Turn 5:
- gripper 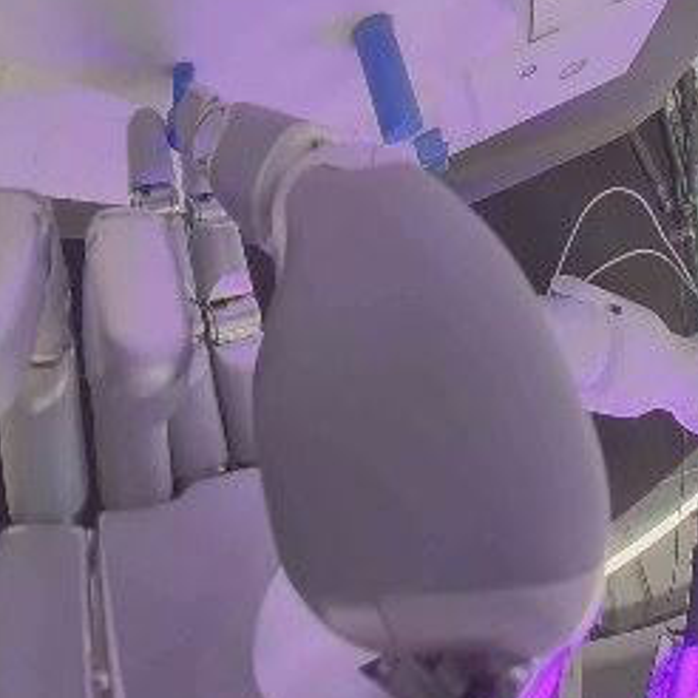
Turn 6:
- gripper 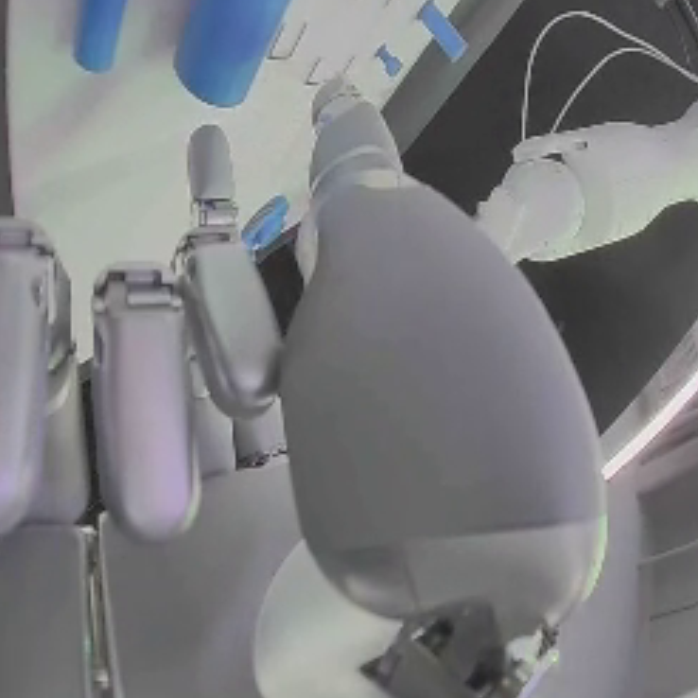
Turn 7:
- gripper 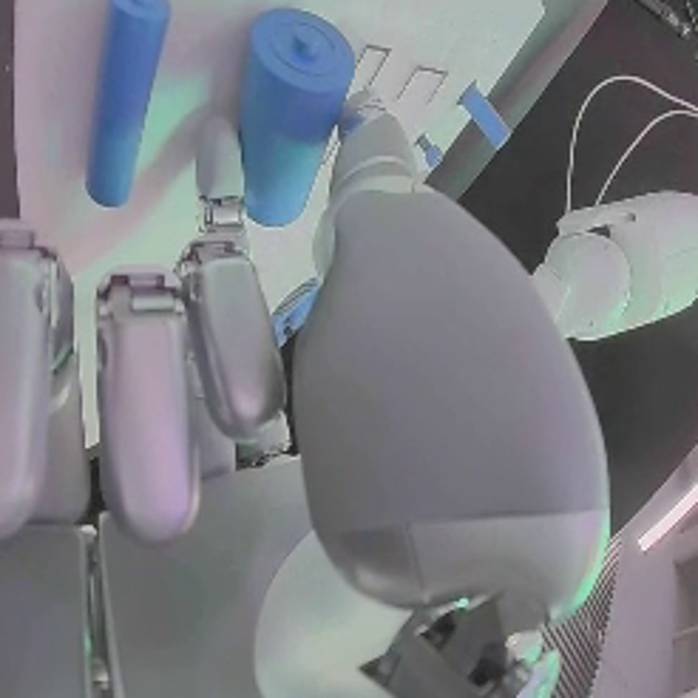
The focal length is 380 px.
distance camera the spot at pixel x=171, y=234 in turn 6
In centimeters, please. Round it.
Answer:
About 24 centimetres
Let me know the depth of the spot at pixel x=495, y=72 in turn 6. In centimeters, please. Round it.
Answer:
About 67 centimetres
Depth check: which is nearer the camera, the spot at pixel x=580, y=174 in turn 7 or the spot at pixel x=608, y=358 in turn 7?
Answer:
The spot at pixel x=580, y=174 in turn 7
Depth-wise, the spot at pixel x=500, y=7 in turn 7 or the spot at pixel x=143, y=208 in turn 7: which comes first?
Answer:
The spot at pixel x=143, y=208 in turn 7
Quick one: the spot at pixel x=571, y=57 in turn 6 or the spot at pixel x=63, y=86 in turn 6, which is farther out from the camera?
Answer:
The spot at pixel x=571, y=57 in turn 6
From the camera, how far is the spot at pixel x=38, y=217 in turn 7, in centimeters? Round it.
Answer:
About 9 centimetres
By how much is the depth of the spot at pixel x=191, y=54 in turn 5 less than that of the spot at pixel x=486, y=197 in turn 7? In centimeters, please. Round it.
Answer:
66 centimetres
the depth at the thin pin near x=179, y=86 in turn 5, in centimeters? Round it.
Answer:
About 11 centimetres
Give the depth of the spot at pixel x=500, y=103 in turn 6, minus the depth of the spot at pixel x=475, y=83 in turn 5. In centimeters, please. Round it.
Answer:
48 centimetres
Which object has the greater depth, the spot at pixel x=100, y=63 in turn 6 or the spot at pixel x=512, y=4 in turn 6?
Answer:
The spot at pixel x=512, y=4 in turn 6
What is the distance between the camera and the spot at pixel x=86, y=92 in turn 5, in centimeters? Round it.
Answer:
About 11 centimetres
